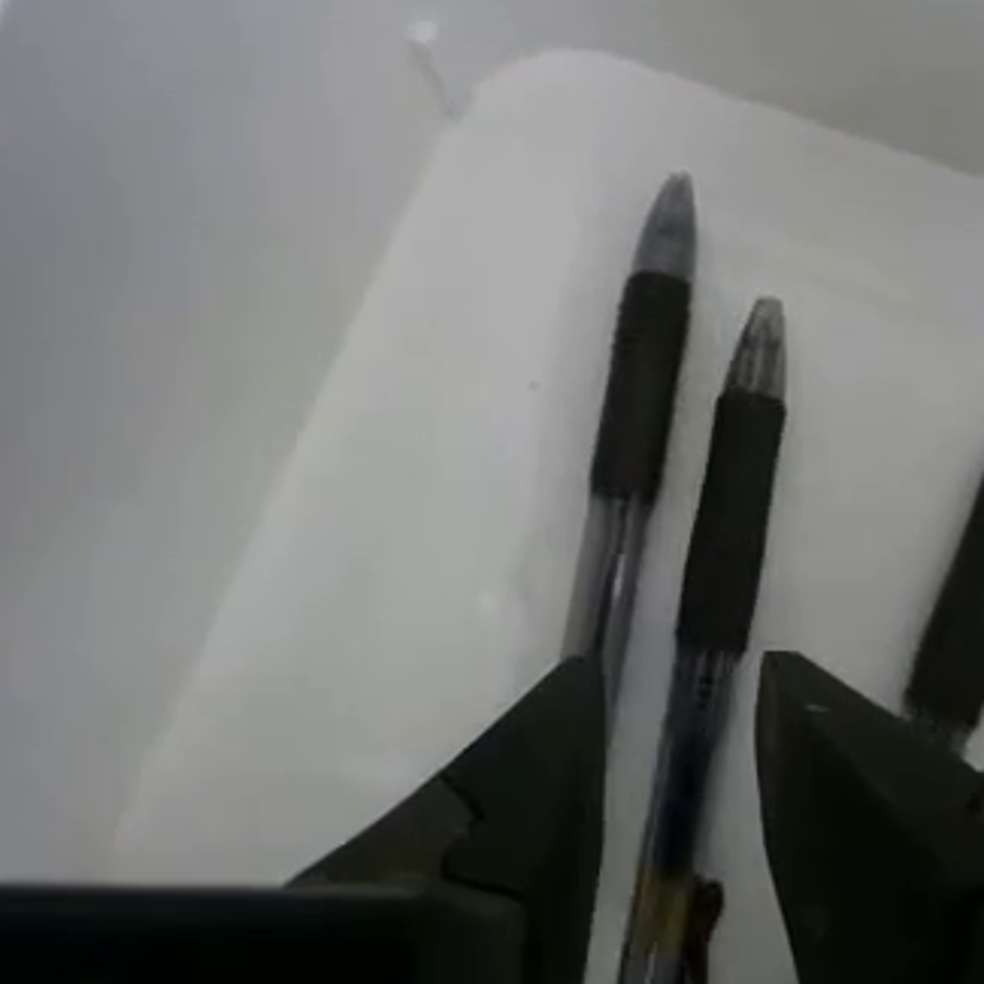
| the black rubber grip near <652, 325> up/down offset (gripper frame) | 3.3 cm up. |
| left or right from the fingertips to the pen near <740, 482> | Right. |
| the black rubber grip near <652, 325> ahead of fingertips along the approach axis | 5.8 cm. |
| forward distance from the gripper tips along the gripper's pointing direction to the pen near <740, 482> | 4.5 cm. |
